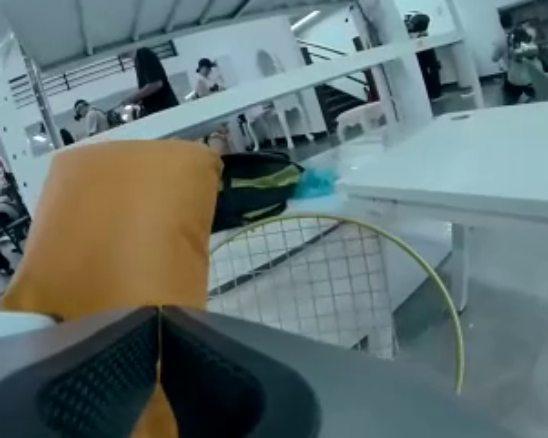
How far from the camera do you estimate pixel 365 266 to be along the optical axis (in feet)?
1.90

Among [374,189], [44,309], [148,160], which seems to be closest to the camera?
[44,309]

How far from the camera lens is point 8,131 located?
332 millimetres

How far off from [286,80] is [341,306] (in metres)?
0.53

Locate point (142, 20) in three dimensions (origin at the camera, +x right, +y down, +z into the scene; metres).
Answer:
(-0.441, -0.754, 0.790)

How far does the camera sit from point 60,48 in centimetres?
65.4

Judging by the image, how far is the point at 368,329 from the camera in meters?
0.60

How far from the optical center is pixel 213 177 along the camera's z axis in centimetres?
21.6

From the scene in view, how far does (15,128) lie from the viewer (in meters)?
0.34

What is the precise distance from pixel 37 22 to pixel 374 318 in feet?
3.69

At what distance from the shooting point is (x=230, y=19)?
1.15m

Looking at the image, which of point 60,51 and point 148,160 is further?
point 60,51

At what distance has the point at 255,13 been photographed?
121.6cm

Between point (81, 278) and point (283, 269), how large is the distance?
0.51 meters

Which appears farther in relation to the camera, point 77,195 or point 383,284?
point 383,284

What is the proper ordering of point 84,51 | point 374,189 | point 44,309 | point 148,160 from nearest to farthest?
point 44,309, point 148,160, point 374,189, point 84,51

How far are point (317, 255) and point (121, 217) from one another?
1.629 ft

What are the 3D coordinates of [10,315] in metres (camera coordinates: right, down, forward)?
(-0.136, 0.061, 0.102)

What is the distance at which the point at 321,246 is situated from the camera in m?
0.61

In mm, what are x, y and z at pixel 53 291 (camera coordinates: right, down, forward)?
(-132, 52, 134)

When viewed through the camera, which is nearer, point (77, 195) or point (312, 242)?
point (77, 195)

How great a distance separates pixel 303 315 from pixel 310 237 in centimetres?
17.1
